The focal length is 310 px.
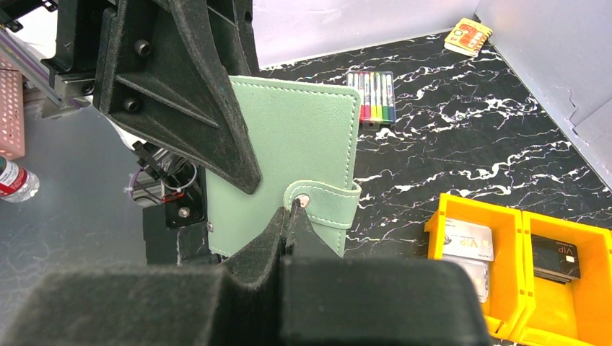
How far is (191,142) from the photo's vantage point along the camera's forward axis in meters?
0.15

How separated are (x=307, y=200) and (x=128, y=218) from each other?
0.54 meters

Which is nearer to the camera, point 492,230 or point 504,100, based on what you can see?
point 492,230

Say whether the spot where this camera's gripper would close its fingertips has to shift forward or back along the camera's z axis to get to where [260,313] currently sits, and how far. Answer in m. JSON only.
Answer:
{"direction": "back", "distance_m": 0.099}

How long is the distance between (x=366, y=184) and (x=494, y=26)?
0.55 meters

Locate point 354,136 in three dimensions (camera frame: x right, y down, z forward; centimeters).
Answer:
(2.1, -1.7, 13.4)

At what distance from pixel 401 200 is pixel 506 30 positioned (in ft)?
1.71

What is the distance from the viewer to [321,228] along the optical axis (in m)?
0.15

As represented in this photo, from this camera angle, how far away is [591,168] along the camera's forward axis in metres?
0.58

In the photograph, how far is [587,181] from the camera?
0.57 m

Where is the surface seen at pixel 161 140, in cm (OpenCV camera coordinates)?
(-7.1, -1.8, 15.1)

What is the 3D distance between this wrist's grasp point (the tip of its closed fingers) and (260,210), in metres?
0.02

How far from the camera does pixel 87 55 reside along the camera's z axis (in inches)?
5.37

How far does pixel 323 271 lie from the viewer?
0.03m

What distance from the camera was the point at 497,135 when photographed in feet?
2.06

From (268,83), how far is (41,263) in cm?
63.0

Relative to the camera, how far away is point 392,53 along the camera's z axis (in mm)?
753

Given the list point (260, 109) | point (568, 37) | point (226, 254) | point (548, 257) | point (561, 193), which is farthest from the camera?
point (568, 37)

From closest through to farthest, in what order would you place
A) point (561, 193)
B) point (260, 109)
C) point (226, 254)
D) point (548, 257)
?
point (260, 109), point (226, 254), point (548, 257), point (561, 193)

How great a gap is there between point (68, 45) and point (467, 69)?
2.555 ft

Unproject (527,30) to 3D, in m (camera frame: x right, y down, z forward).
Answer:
(0.486, -0.320, 0.679)

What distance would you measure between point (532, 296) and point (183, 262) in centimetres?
52.0

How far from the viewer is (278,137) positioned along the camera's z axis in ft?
0.47

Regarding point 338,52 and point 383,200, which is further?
point 338,52

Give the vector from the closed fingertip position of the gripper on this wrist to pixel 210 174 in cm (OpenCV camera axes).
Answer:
(-4.4, -1.9, 1.8)

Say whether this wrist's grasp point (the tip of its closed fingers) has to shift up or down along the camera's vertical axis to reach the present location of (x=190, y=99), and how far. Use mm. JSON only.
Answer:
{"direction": "up", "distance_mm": 53}

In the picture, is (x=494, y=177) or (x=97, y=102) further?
(x=494, y=177)
